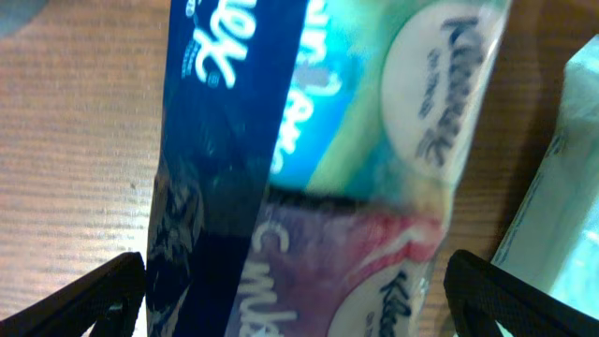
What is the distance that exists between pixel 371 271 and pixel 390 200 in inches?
0.60

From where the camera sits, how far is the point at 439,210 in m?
0.06

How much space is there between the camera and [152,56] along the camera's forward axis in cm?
11.8

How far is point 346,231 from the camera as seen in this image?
0.06 meters

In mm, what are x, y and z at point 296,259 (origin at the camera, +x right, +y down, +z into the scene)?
(0, 19, 61)

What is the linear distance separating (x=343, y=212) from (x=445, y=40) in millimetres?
39

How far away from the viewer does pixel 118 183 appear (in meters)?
0.12

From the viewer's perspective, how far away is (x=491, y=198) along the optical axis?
0.12m

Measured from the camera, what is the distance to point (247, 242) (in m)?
0.06

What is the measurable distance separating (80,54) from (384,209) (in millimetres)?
128

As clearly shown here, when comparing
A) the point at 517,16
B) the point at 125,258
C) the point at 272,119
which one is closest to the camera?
the point at 272,119

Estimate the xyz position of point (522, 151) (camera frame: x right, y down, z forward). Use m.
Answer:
(0.092, -0.006, 0.122)

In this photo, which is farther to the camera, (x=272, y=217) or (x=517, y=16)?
(x=517, y=16)

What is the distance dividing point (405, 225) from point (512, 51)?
3.93 inches

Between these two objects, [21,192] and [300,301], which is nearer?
[300,301]

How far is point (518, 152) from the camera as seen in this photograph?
0.12 m

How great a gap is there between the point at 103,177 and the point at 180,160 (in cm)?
8.2

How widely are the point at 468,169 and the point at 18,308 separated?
7.93 inches

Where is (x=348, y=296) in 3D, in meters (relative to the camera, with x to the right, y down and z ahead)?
(0.011, 0.027, 0.062)

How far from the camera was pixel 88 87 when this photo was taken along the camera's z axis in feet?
0.39

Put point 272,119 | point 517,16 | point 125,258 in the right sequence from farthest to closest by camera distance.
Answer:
point 517,16, point 125,258, point 272,119

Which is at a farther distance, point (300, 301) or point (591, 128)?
point (591, 128)

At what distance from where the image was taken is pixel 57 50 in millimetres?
117
